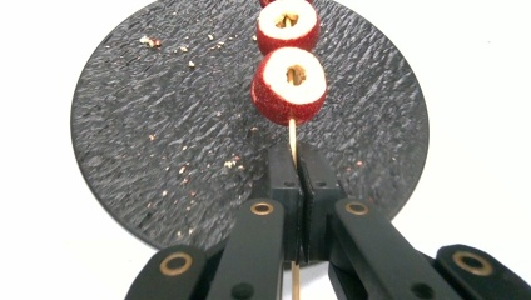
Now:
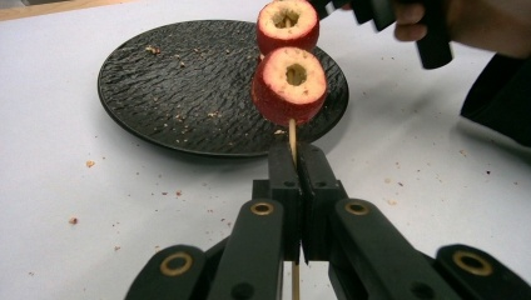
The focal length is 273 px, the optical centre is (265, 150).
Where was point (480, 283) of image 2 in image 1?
on the gripper
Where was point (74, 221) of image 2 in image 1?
out of view
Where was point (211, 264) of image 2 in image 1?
on the gripper
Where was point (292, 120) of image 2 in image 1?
on the gripper
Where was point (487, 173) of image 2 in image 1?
out of view
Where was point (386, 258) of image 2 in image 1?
on the gripper
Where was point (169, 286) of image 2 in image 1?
on the gripper
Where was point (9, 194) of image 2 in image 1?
out of view
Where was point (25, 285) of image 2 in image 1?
out of view
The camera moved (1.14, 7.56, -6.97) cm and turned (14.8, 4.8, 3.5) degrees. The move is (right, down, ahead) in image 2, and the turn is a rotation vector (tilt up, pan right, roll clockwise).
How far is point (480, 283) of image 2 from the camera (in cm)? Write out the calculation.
In image 1: it moves with the camera, so can't triangulate
Estimated depth ~ 5.0 cm
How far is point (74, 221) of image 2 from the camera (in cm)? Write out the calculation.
In image 1: out of view, so can't triangulate
Estimated depth ~ 15.2 cm
